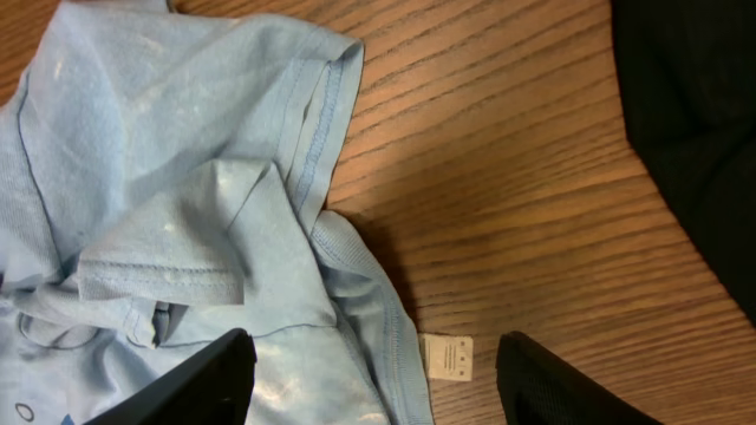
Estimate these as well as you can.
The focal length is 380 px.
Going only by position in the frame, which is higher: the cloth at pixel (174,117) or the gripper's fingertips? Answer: the cloth at pixel (174,117)
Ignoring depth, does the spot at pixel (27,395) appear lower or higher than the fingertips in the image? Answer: lower
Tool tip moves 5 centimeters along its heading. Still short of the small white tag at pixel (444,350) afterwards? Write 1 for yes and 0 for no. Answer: 1
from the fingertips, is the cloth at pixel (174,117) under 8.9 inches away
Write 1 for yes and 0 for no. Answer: 1
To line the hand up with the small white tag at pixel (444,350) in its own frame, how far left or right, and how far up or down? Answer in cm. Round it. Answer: 4 to the right; 8 down
